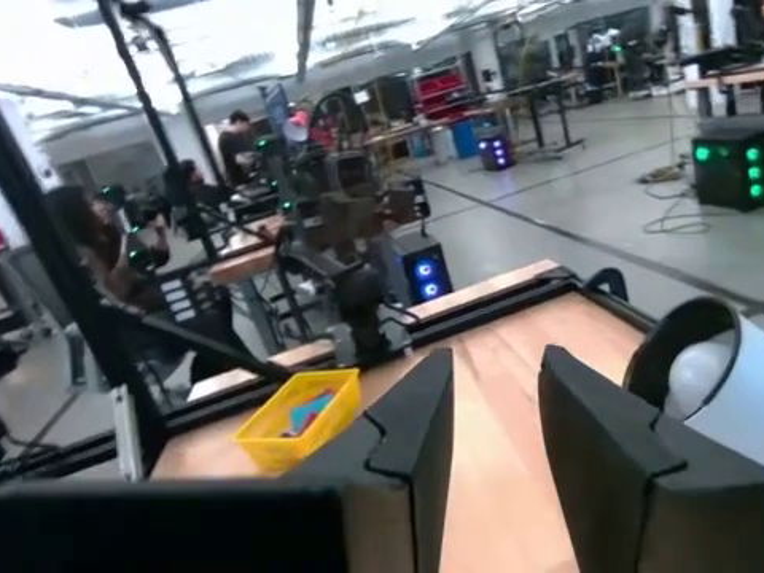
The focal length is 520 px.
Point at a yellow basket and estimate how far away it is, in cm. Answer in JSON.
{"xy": [276, 452], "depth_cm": 62.9}
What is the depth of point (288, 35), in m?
4.617
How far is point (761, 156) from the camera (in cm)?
324.8
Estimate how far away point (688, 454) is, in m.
0.063
